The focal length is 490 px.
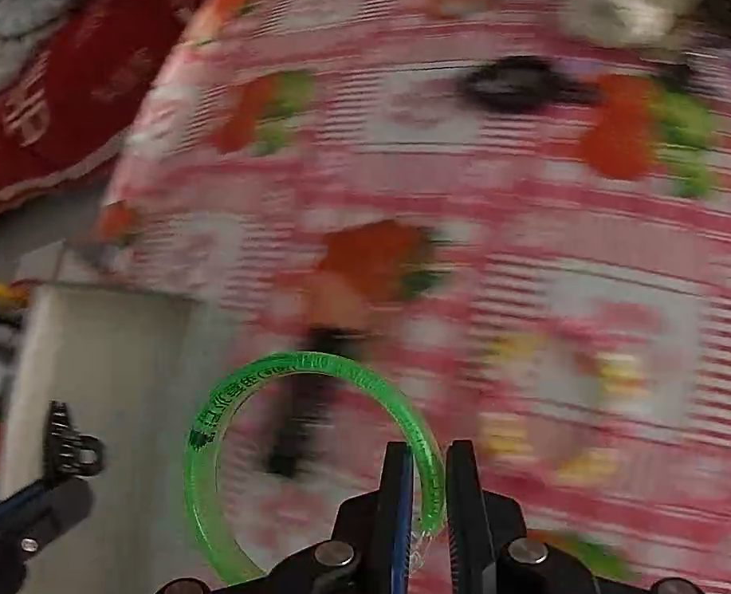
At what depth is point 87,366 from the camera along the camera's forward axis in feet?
1.054

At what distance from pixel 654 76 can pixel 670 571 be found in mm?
255

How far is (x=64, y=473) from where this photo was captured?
7.00 inches

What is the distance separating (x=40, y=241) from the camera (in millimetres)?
1491

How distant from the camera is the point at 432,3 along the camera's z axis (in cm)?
31.3

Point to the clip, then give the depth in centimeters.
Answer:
(68,441), 18.4 centimeters

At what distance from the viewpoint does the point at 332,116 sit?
1.003 ft

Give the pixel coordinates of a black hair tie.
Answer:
(518, 86)

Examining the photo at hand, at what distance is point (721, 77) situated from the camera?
203 millimetres

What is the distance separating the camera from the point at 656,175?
0.676ft

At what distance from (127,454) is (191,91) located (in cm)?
30.7

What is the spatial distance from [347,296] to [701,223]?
7.12 inches

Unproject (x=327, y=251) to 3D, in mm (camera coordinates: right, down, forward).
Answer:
(-21, -25, 269)

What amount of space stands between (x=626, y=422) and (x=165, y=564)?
0.843 ft

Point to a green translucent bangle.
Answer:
(215, 429)

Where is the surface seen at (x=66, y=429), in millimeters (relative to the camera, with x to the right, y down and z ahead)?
(-138, 56, 187)

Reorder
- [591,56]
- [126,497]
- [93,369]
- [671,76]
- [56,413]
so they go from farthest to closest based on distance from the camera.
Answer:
[93,369]
[126,497]
[591,56]
[671,76]
[56,413]

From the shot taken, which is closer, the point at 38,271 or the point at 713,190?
the point at 713,190

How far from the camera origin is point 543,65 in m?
0.242

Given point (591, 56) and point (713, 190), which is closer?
point (713, 190)

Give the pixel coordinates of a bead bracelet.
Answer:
[558, 397]
